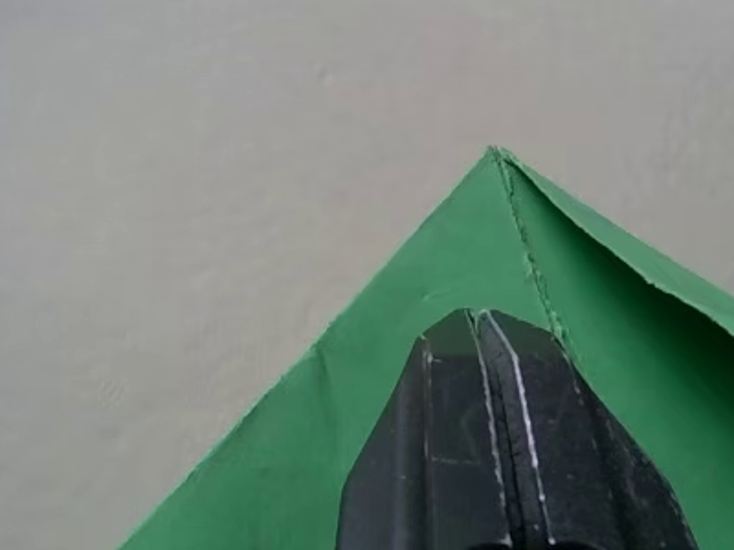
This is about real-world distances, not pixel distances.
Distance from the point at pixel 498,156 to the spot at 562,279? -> about 0.029 m
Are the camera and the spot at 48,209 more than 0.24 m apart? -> no
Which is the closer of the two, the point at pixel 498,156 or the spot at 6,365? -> the spot at 6,365
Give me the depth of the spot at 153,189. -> about 0.116 m
